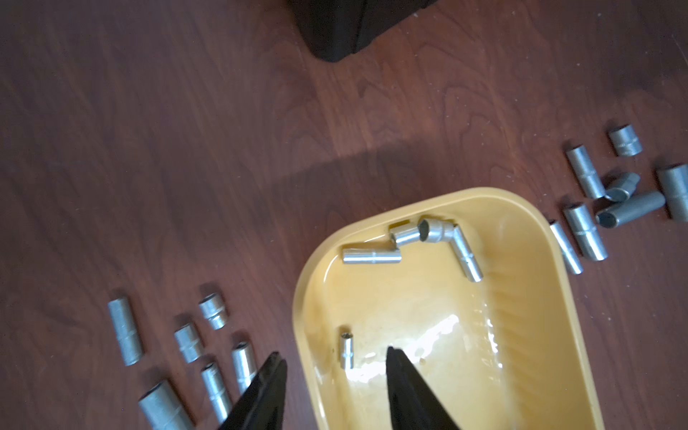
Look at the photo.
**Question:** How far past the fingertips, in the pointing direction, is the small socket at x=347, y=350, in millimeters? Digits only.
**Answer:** 64

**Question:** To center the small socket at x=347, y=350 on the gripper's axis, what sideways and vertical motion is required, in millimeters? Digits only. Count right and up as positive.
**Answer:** (6, -86)

